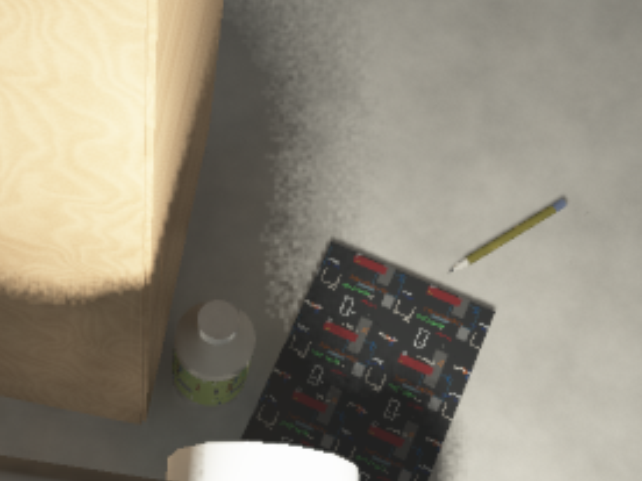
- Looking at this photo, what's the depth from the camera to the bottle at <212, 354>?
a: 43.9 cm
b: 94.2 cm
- b: 94.2 cm
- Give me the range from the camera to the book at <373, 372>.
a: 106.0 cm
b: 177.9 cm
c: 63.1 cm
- a: 106.0 cm
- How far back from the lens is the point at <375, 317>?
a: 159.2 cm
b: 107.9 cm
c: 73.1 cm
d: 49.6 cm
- b: 107.9 cm
